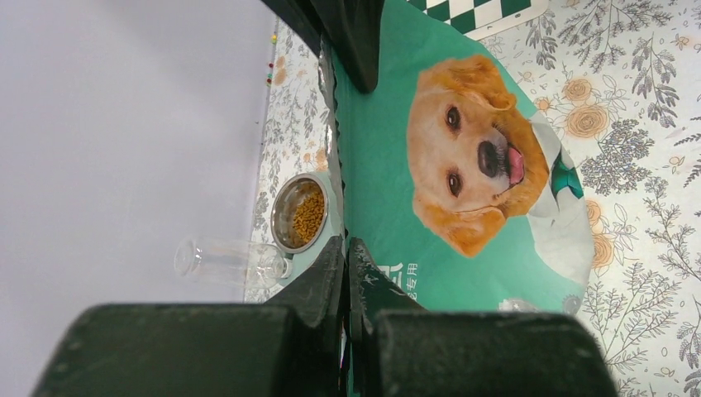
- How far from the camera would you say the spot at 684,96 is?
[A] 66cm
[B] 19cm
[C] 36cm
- C
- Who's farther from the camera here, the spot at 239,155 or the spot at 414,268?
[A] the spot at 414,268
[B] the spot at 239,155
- B
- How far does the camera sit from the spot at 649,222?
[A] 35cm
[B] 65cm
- A
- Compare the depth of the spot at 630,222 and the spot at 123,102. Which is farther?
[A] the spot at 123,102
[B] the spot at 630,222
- A
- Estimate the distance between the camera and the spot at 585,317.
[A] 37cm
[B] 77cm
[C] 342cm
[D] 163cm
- A
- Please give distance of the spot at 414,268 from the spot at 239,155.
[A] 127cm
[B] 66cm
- B
